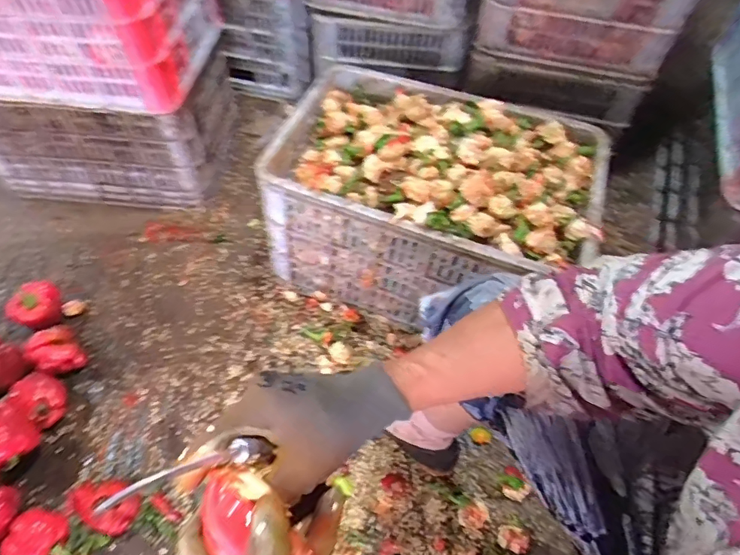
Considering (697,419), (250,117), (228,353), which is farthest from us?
(250,117)

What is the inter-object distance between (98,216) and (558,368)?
1.063 meters

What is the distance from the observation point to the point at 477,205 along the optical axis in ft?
2.447

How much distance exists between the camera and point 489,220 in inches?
28.80

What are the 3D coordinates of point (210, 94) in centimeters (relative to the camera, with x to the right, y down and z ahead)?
(-35.5, -40.6, 108.5)

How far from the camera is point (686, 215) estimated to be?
1.008 metres

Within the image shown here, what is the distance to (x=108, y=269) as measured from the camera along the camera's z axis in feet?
3.313

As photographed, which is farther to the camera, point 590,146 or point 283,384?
point 590,146

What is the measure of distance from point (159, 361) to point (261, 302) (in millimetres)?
222

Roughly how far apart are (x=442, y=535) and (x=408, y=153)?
0.605 m

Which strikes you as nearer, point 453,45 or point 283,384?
point 283,384

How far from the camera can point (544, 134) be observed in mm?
900

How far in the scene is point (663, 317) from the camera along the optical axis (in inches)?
12.56

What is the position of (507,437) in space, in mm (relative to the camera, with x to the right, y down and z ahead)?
(130, 153, 494)

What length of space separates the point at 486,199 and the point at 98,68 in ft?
2.270

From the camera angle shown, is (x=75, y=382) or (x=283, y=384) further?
(x=75, y=382)

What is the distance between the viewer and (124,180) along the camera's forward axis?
1098 millimetres

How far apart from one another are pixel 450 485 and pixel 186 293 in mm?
602

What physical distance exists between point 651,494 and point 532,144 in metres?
0.626

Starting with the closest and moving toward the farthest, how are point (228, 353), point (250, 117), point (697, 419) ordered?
1. point (697, 419)
2. point (228, 353)
3. point (250, 117)

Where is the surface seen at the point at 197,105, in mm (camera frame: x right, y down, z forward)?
(-365, -362, 1029)

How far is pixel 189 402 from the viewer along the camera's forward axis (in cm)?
86.2

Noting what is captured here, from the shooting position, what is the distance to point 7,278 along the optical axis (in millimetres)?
972
